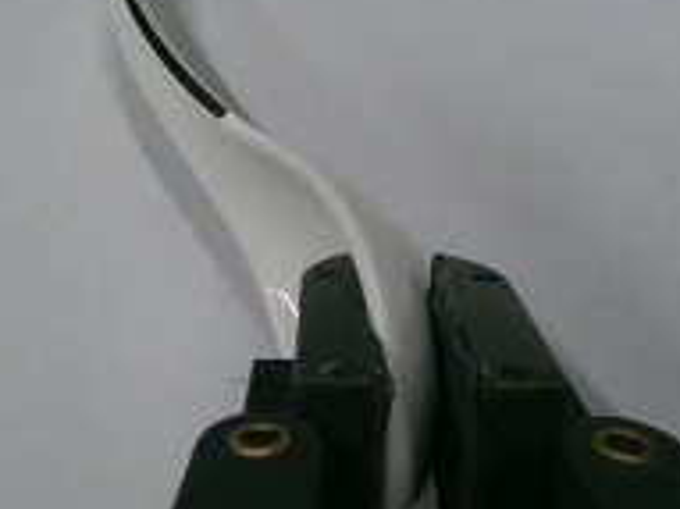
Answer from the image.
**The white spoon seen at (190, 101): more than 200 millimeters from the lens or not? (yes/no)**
no

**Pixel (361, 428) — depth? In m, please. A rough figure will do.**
0.07 meters

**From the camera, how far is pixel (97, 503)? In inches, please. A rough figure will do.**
4 inches

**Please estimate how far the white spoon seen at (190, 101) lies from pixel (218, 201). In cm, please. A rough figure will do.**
2 centimeters

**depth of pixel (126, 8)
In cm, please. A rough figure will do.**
16 centimeters

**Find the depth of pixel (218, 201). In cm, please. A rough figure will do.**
13 centimeters

